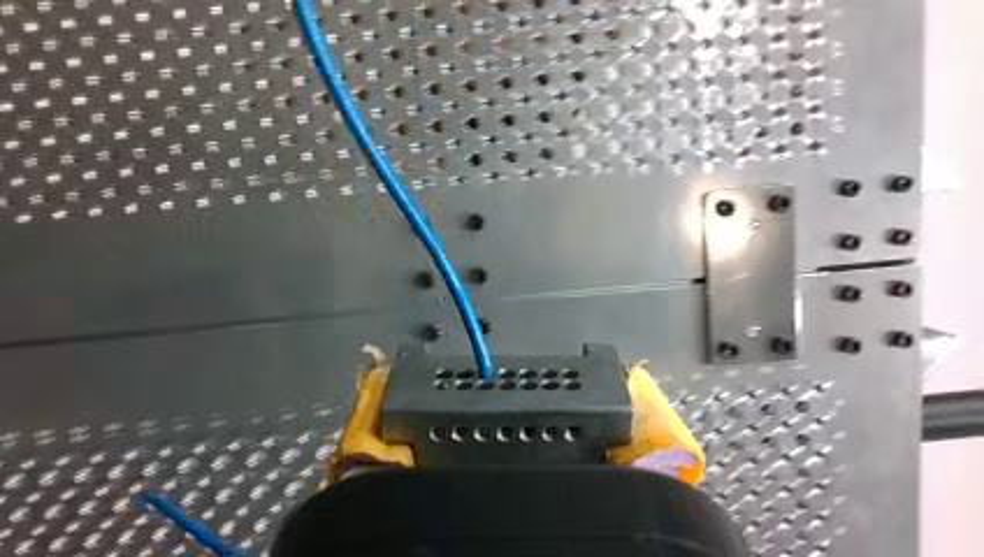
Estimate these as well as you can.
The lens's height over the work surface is 39.6 centimeters.
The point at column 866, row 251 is 0.0 centimeters above the work surface.
